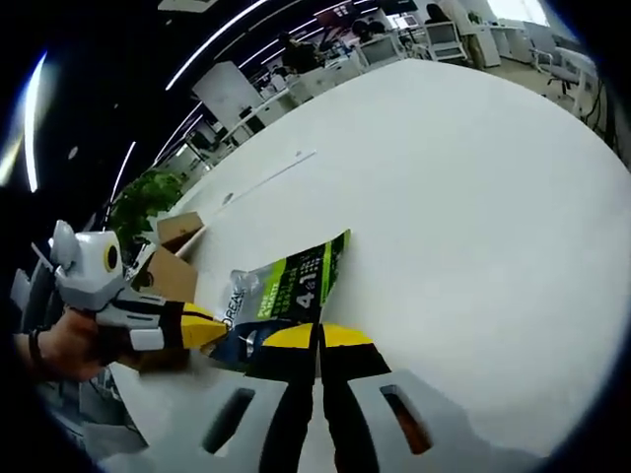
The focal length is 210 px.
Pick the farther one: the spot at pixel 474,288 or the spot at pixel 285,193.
the spot at pixel 285,193
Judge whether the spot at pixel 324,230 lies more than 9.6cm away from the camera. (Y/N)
Y
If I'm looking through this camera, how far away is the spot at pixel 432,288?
~12.1cm
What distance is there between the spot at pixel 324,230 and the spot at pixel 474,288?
~15.2cm
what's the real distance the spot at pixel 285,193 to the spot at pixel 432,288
~25.1cm
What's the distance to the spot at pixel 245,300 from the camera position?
~19.1cm
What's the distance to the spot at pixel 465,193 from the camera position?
~14.4cm
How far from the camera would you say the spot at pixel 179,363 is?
~20.7cm
